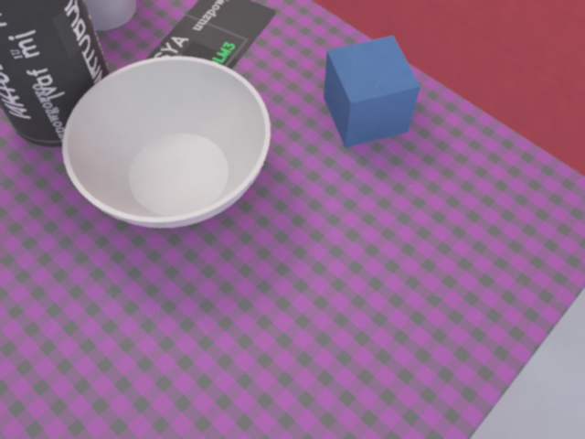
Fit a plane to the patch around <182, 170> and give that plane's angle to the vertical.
90 deg
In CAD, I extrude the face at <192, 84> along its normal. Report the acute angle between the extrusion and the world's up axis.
62 deg
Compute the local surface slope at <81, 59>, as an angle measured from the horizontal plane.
90 deg
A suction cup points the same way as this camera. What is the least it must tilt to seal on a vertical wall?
60 deg
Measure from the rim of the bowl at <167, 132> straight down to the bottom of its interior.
4 centimetres
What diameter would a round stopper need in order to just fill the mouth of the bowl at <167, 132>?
10 centimetres
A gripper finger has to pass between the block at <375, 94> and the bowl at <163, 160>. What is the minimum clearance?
5 centimetres
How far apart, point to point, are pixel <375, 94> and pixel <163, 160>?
13 centimetres
